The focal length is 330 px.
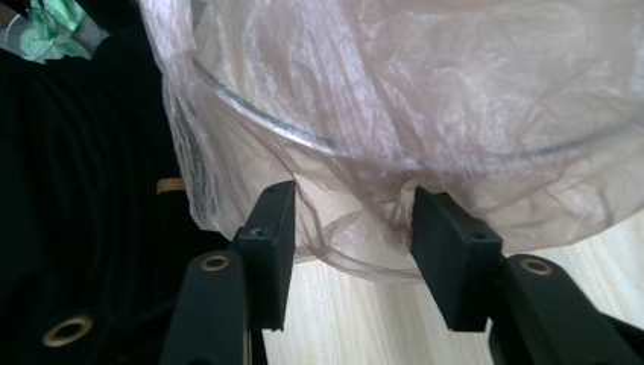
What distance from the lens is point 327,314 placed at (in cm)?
22.0

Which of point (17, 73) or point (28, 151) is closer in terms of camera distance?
point (28, 151)

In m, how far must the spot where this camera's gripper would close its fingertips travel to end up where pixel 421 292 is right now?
0.133

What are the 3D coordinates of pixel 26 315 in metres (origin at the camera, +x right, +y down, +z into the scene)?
(-0.236, 0.106, 0.263)

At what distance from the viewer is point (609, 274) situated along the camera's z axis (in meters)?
0.201

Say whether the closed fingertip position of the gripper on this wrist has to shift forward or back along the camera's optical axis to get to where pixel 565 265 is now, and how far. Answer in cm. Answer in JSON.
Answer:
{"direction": "forward", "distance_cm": 9.3}

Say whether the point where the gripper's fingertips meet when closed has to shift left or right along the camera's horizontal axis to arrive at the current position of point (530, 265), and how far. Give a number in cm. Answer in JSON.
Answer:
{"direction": "right", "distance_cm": 3.4}

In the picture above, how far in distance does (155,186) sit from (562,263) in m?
0.340

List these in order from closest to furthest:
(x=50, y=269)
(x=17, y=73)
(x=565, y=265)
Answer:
(x=565, y=265) < (x=50, y=269) < (x=17, y=73)

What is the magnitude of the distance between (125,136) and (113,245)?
0.341 ft

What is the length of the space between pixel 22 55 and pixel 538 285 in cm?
144.5

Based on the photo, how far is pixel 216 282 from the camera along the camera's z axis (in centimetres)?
6.4

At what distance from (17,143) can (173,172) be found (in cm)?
11.9

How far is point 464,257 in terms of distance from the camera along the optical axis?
0.235 ft

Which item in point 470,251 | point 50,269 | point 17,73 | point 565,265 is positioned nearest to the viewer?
point 470,251

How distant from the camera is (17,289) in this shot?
252 millimetres

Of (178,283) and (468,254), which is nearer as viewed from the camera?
(468,254)

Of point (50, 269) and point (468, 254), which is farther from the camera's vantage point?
point (50, 269)

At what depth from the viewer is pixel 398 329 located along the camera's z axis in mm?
212

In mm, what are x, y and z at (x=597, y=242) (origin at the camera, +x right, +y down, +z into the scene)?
(172, 38, 204)

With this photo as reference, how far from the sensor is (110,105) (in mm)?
324

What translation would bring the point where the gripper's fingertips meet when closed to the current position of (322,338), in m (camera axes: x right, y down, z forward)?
(-0.008, 0.097, 0.105)

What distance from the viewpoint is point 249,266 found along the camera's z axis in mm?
75

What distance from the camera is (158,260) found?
320 millimetres

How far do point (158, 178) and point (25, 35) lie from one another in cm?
114.6

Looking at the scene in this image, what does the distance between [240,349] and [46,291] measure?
0.309m

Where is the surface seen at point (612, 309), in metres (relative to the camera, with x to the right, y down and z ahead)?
(0.176, 0.077, 0.198)
